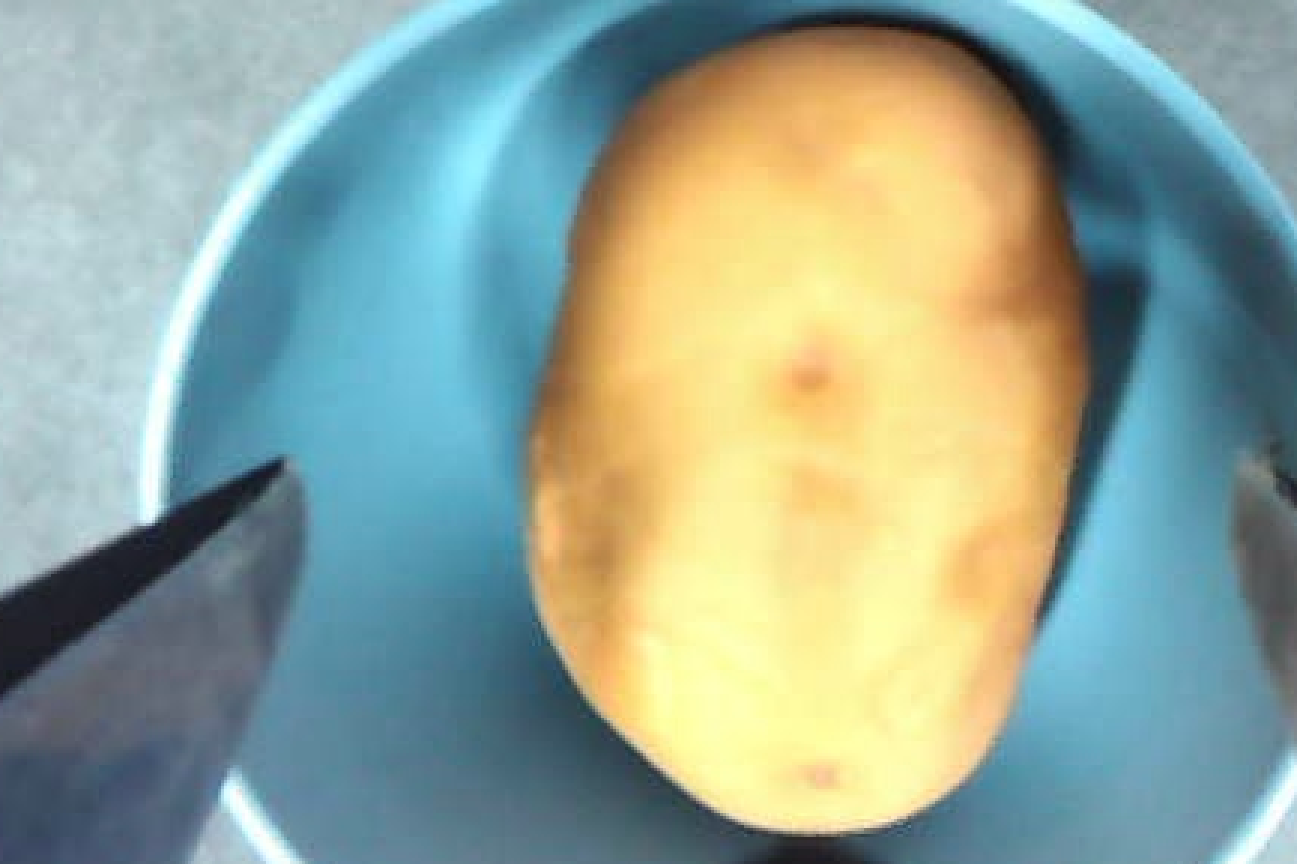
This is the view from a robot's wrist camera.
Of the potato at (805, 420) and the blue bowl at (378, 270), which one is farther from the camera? the blue bowl
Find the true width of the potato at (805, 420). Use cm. about 5.6 centimetres
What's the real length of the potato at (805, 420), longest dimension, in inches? about 3.4 inches
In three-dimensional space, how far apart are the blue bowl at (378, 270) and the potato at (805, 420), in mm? about 57 millimetres
